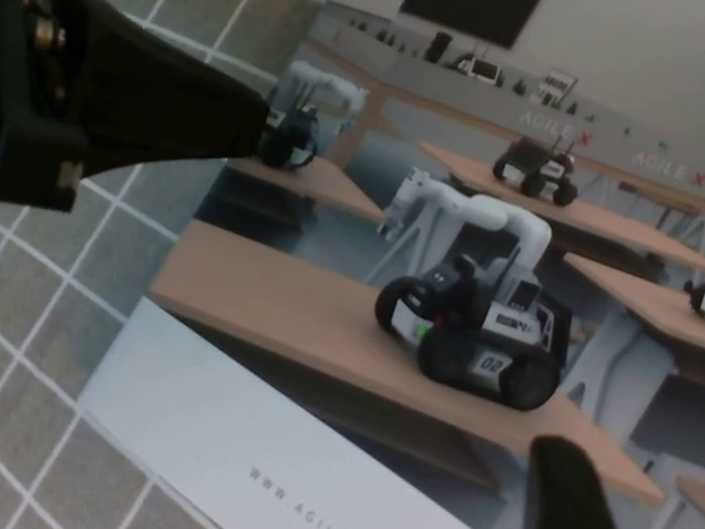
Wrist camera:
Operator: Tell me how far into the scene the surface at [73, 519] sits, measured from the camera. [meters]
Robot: I'd estimate 0.308 m.
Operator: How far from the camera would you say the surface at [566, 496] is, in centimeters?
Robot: I'd estimate 9.5 cm.
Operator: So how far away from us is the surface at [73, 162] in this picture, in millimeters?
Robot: 183 mm.
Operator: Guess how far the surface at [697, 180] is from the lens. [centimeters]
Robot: Around 23.2 cm.
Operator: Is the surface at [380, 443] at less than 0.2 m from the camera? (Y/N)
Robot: N
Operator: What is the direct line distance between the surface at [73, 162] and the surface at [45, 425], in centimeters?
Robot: 18.2 cm or so.
